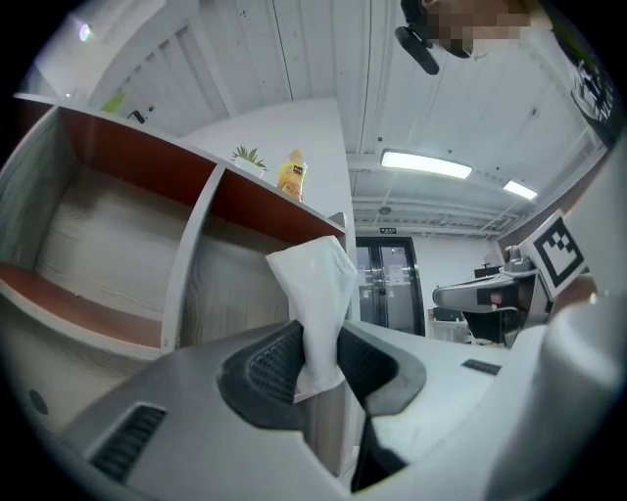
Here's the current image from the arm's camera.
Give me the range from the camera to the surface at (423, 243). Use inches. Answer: 119.0 inches, roughly.
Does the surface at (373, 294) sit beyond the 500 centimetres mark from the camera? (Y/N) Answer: N
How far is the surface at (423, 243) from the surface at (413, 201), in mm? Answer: About 1392 millimetres apart.
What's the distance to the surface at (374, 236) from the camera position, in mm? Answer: Approximately 3131 millimetres.
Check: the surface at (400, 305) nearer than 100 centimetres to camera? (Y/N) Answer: N
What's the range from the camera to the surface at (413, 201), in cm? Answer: It's 216.6 centimetres away.
